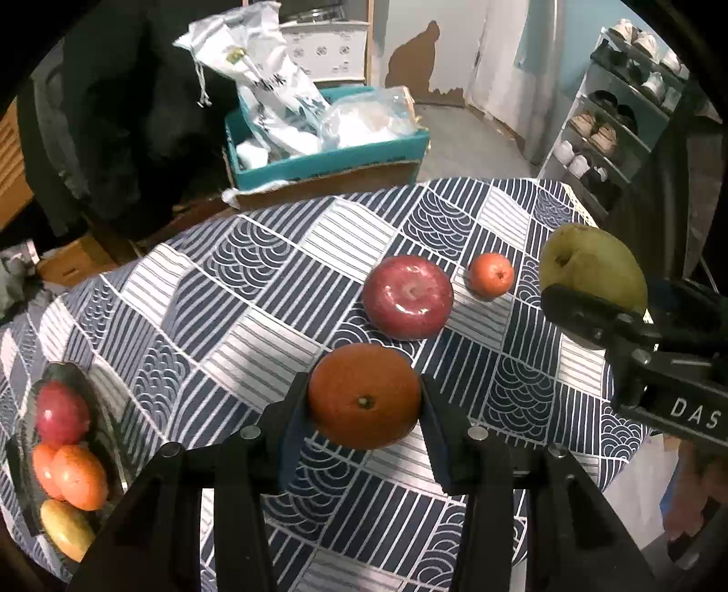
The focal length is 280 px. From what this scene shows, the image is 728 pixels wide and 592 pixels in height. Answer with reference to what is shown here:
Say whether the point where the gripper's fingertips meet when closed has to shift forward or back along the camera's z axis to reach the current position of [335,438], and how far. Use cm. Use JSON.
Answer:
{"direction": "back", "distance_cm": 3.4}

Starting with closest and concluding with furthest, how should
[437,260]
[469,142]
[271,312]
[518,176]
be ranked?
[271,312], [437,260], [518,176], [469,142]

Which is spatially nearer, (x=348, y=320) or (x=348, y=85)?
(x=348, y=320)

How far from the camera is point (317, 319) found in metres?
0.24

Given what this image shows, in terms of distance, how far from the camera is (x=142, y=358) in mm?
200

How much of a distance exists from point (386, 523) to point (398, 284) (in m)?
0.18

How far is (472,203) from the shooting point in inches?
12.40

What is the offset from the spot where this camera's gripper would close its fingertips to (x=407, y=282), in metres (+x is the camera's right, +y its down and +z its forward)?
(0.034, -0.053, 0.072)

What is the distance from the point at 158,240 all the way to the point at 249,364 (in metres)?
0.62

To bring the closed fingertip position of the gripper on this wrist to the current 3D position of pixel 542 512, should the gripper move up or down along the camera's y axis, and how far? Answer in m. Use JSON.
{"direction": "down", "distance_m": 0.017}

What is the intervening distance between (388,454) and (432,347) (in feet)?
0.33

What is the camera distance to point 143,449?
0.540 ft

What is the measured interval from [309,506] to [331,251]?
226mm

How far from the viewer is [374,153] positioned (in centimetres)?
42.0

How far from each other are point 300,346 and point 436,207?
0.704 ft

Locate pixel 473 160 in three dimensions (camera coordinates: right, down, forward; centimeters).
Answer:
(50.6, -66.7, 107.0)

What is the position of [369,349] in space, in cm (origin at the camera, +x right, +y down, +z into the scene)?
(0.3, 1.6, 10.5)

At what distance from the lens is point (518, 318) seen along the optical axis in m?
0.26

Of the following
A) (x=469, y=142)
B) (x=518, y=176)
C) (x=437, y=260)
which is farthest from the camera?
(x=469, y=142)

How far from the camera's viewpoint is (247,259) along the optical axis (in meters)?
0.25

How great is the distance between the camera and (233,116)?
0.42 metres

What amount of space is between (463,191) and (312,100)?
38.1 centimetres

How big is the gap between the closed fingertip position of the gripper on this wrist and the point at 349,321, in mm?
118

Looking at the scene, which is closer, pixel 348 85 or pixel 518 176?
pixel 348 85

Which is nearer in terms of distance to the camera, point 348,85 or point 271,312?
point 271,312

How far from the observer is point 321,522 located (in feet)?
0.51

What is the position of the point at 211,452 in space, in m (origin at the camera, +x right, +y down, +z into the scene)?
(-0.046, 0.044, 0.068)
